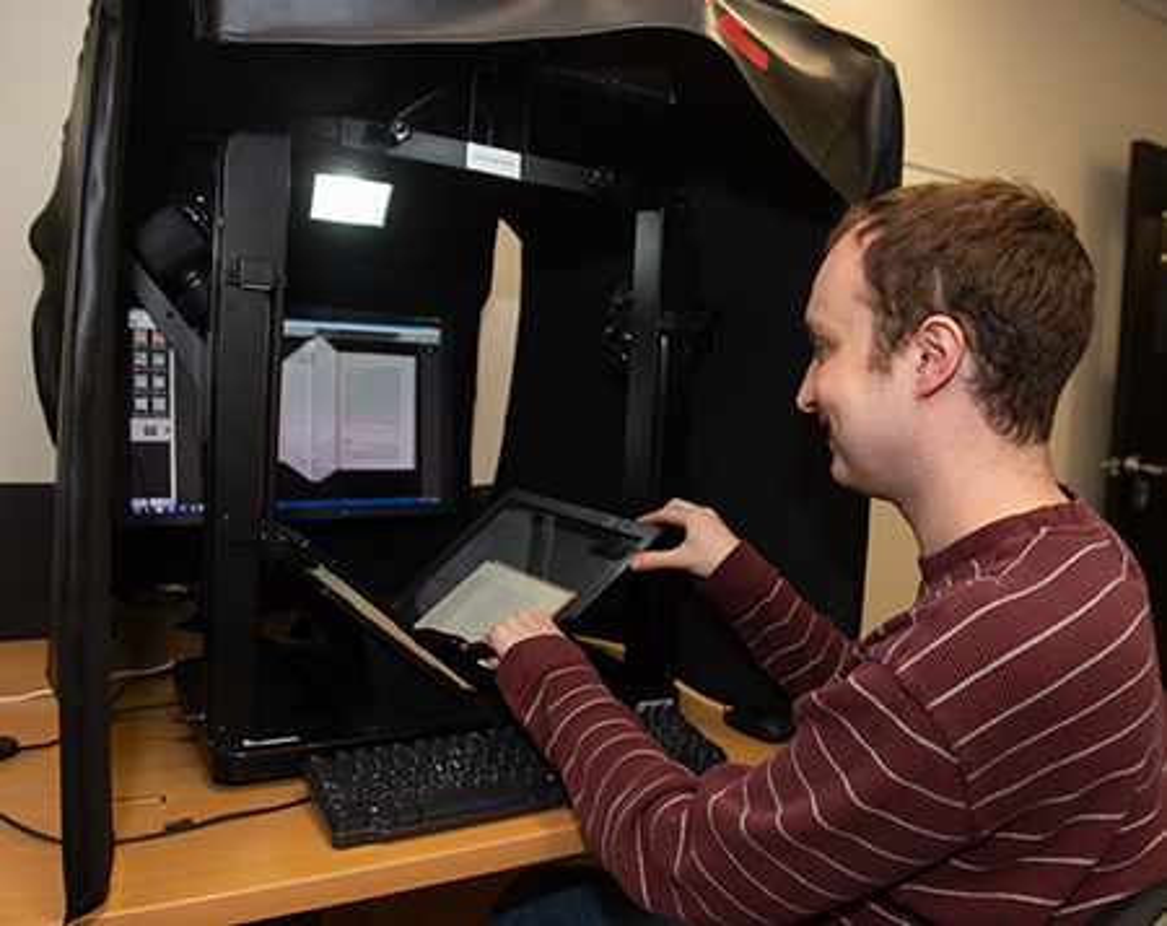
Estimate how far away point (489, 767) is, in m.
0.80
